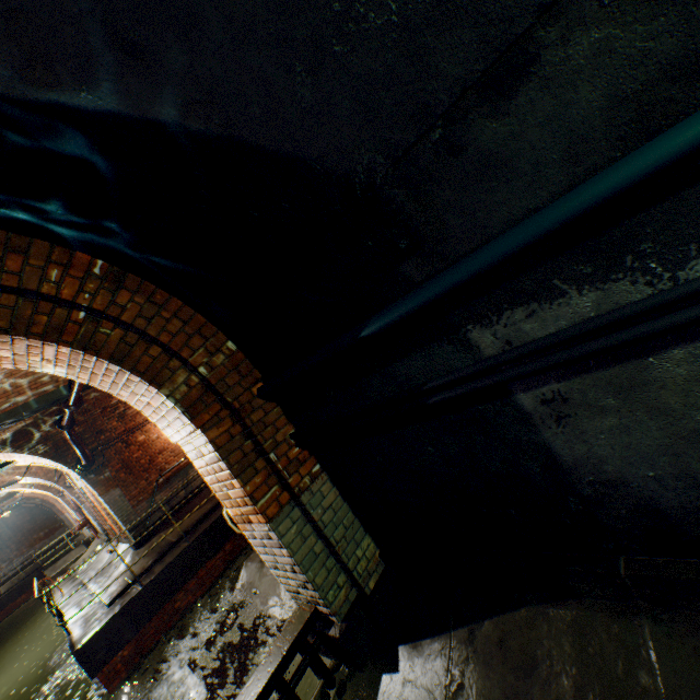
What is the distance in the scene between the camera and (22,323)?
2385 millimetres

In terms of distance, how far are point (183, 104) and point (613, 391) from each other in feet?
8.15

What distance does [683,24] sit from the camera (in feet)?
3.48

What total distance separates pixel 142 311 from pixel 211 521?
8823mm

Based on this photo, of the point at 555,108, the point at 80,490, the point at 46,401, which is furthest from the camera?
the point at 80,490

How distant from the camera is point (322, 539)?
3191 mm

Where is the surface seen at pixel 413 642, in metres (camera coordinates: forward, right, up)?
(2.81, 0.51, -2.35)

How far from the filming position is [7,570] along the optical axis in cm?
2483

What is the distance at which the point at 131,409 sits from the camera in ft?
37.2

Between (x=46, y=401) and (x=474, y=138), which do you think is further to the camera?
(x=46, y=401)

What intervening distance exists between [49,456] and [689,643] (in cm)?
1220

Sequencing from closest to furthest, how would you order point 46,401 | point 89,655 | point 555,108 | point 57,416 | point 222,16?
point 555,108 < point 222,16 < point 46,401 < point 89,655 < point 57,416

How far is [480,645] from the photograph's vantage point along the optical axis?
245cm

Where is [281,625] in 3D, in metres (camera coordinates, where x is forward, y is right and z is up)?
(4.07, -0.79, -3.20)

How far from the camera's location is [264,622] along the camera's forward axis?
432 centimetres

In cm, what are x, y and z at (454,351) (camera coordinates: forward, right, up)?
(204, 61, -1)

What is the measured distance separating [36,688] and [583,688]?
3228 centimetres

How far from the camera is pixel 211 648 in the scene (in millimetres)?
4621

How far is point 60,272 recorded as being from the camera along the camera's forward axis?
8.20 feet

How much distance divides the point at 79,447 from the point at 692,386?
11309 mm

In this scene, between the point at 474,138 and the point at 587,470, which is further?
the point at 587,470

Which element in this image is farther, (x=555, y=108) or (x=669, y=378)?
(x=669, y=378)

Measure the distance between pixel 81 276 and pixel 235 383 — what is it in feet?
4.50
